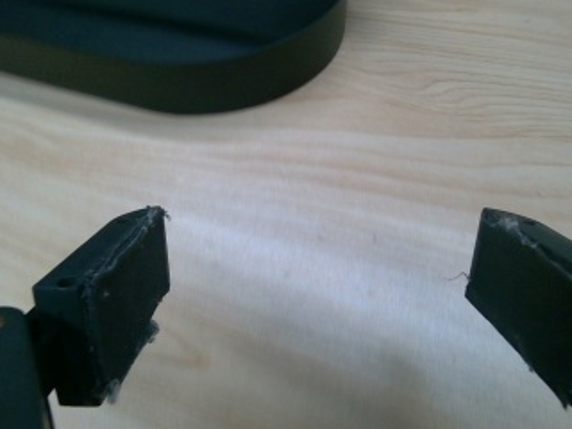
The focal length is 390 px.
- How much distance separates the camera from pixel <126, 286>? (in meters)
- Approximately 0.074 m.
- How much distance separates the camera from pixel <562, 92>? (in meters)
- Approximately 0.193 m.
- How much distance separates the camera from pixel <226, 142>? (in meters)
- Approximately 0.175 m.
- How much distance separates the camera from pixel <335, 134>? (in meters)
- Approximately 0.178 m.
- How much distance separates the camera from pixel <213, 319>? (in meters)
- Approximately 0.132 m.
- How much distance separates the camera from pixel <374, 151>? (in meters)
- Approximately 0.172 m.
